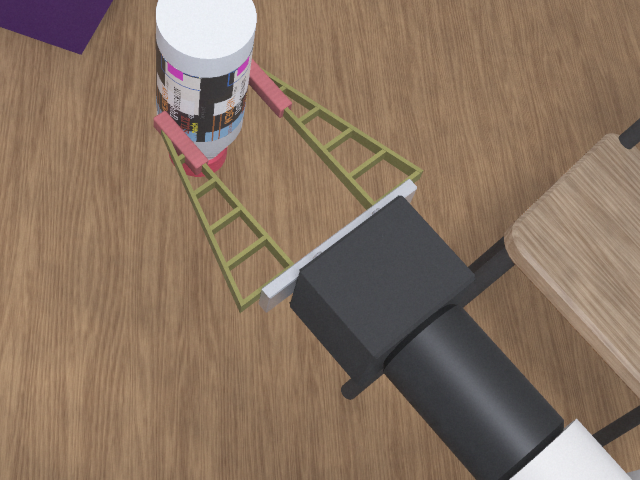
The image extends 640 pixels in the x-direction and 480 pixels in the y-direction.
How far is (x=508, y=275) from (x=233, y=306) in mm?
649

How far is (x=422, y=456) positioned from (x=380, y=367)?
4.685ft

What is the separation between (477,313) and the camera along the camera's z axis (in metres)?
2.170

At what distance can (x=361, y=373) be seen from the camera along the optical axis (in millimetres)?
510

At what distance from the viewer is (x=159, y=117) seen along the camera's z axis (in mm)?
535

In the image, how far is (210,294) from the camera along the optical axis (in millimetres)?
1860

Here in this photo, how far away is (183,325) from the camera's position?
1799 millimetres

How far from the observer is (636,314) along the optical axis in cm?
162.9

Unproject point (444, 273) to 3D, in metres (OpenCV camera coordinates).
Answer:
(0.053, 0.014, 0.503)

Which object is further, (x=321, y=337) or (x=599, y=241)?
(x=599, y=241)

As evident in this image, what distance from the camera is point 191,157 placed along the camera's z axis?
529mm

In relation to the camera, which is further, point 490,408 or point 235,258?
point 235,258

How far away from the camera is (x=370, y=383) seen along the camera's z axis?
1.854 m

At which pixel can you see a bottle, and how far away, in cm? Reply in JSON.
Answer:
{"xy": [205, 70], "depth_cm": 49.2}

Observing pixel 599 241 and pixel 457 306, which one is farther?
pixel 599 241

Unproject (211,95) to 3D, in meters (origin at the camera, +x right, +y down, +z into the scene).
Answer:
(-0.047, -0.063, 0.512)

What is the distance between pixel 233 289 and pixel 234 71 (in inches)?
3.68

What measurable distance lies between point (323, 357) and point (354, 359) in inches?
55.66
